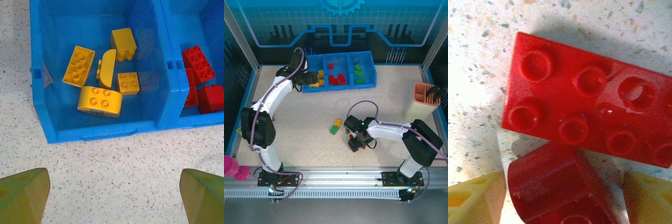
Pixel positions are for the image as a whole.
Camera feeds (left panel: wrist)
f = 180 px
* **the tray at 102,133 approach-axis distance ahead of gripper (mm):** 127
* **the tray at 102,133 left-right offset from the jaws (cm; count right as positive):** -1.5
